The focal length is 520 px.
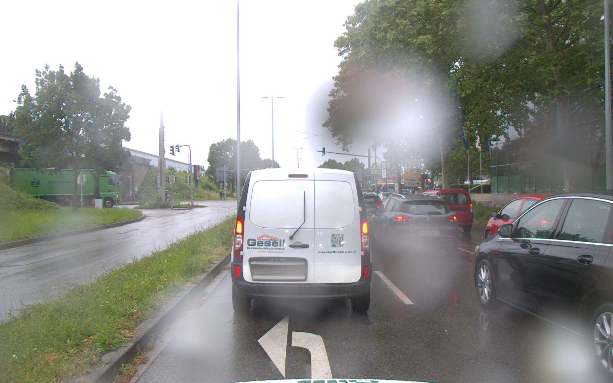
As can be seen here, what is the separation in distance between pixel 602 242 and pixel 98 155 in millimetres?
30849

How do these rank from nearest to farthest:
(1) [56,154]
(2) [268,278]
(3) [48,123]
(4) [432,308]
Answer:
(2) [268,278] → (4) [432,308] → (1) [56,154] → (3) [48,123]

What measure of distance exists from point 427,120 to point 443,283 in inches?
900

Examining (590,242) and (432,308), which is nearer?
(590,242)

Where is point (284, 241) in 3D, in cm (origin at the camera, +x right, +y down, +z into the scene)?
(-31, 58, 596)

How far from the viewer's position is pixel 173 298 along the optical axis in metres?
6.59

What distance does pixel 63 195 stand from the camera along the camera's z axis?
50034mm

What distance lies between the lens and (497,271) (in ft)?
21.5

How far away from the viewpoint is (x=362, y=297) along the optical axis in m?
5.94

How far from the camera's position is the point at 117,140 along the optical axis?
3183 centimetres

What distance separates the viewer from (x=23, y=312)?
5.80m

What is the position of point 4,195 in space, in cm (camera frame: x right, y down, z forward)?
(-1787, 38, 3002)

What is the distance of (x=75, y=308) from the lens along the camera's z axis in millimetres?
5361

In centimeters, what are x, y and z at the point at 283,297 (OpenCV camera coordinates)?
(-32, 119, 592)

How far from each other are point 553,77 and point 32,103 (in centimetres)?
2824

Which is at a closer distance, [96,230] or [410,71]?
[410,71]

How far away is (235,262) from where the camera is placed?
598cm

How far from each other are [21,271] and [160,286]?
5729mm

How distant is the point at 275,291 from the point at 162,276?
286 centimetres

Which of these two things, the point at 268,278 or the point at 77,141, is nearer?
the point at 268,278

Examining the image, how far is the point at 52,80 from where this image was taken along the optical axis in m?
30.8

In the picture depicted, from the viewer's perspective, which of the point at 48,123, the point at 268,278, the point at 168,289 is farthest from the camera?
the point at 48,123

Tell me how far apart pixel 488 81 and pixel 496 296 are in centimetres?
1799
